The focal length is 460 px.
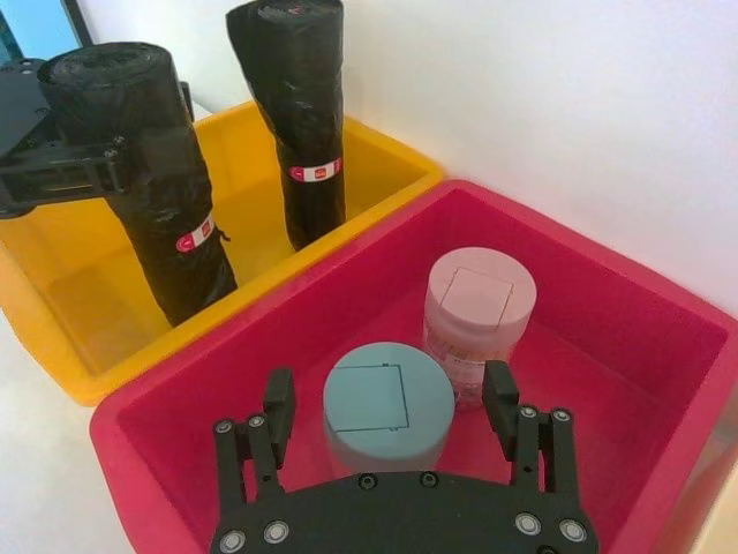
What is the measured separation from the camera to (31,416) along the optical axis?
0.822ft

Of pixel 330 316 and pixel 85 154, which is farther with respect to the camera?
pixel 330 316

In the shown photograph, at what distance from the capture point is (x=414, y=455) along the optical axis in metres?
0.154

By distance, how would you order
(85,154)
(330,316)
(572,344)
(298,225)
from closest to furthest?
1. (85,154)
2. (330,316)
3. (572,344)
4. (298,225)

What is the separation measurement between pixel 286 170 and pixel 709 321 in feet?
0.794

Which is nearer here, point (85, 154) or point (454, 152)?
point (85, 154)

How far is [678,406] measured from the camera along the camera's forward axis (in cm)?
20.1

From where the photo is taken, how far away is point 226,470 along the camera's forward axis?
13.0cm

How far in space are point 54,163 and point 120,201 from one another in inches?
1.77

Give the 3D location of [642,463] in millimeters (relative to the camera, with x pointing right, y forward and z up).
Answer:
(115, 190, -79)

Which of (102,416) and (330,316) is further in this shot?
(330,316)

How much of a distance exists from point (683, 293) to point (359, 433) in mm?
180

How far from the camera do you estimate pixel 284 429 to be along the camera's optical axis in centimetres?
14.8

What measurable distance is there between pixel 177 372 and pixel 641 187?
23.4cm

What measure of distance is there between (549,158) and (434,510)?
0.209m

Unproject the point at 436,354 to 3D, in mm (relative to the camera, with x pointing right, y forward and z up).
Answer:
(33, 226, -39)

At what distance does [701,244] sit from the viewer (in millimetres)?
217

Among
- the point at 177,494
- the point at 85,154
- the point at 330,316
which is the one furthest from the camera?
the point at 330,316

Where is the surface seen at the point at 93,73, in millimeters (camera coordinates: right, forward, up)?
(-106, 172, 78)

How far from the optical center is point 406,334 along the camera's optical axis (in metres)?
0.285

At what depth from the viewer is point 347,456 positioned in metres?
0.162

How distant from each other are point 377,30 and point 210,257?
179 millimetres

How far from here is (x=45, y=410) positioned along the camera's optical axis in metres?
0.253
